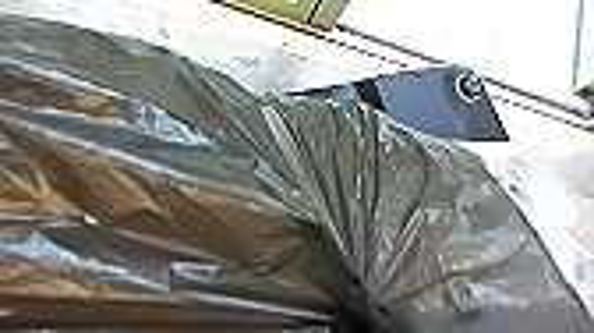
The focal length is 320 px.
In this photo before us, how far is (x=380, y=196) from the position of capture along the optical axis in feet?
0.466

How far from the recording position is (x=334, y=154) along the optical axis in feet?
0.493

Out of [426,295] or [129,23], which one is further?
[129,23]

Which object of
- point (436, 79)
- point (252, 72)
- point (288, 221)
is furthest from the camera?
point (252, 72)

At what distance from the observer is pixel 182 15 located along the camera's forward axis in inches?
32.10

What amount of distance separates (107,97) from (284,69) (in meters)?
0.793

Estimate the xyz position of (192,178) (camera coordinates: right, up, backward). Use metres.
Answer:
(-0.042, -0.005, -0.130)

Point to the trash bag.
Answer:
(220,203)

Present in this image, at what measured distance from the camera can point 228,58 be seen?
831mm

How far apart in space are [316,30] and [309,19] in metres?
0.045

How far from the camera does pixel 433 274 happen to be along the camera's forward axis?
129 mm

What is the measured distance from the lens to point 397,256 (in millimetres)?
129

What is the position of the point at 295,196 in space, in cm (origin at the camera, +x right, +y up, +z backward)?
(-0.1, -1.2, -12.6)

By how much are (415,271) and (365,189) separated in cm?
3.8

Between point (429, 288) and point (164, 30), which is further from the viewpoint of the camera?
point (164, 30)

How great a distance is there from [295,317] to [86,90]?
0.133m

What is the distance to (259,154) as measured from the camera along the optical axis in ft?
0.451

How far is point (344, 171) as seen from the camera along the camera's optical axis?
145 mm
